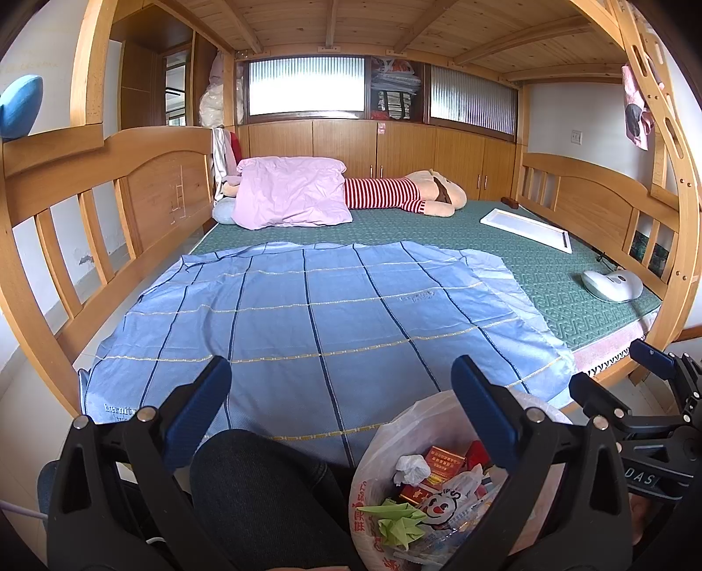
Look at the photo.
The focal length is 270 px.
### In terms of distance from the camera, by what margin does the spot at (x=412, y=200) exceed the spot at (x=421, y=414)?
About 98.2 centimetres

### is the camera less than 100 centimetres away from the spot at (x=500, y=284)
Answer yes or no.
Yes

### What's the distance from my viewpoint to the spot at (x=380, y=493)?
About 26.3 centimetres

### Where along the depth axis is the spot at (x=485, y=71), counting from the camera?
About 116.5 centimetres

